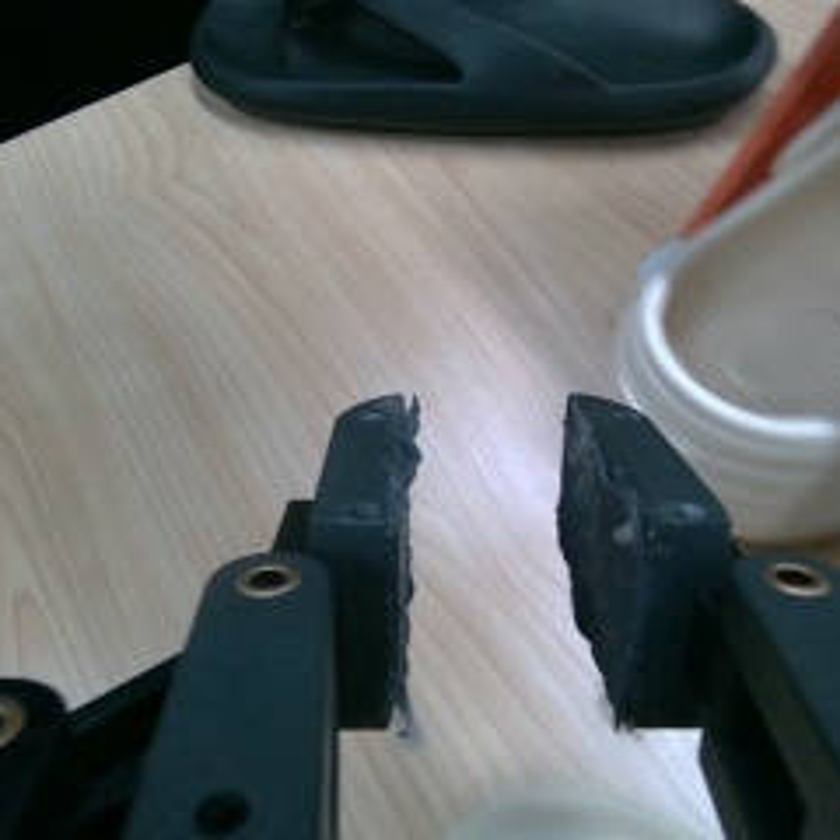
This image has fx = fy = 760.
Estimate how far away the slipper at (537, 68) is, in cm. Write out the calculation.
Real size ≈ 26.9 cm
Edge pixels: (194, 68), (768, 68)
Size in the image = 768 - 194 = 574 px
Depth = focal length × real size / size in the image = 760 × 26.9 / 574 = 35.6 cm
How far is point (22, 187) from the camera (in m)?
0.374
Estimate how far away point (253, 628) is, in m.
0.063
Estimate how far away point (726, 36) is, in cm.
32.7
